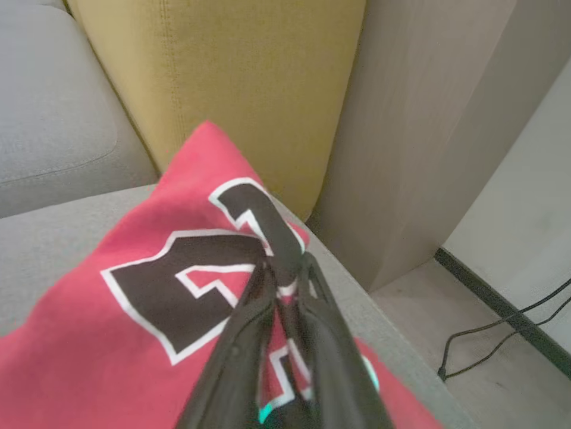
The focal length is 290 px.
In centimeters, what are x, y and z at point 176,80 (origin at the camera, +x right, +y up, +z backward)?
(-13.3, 16.4, -37.0)

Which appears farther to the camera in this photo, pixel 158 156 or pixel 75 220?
pixel 158 156

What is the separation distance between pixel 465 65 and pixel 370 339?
1.161ft

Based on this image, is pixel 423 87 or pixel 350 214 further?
pixel 350 214

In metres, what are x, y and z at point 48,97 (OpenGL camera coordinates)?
(-0.384, 0.190, -0.474)

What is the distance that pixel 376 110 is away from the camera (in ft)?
1.579

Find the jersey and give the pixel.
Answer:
(140, 303)

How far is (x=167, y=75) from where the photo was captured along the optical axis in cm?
37.1

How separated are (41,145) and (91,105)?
13.1cm

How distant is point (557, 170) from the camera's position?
517 millimetres

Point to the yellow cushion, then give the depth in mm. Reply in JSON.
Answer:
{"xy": [229, 89], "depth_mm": 382}

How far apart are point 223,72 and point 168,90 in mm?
77

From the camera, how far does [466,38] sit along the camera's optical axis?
0.357m

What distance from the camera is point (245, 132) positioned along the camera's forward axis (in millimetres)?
432

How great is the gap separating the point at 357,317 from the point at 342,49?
378 millimetres

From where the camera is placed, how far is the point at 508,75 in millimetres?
377

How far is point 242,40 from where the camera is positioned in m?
0.355

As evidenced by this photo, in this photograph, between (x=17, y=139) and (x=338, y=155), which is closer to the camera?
(x=17, y=139)

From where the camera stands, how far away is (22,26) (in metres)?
0.762
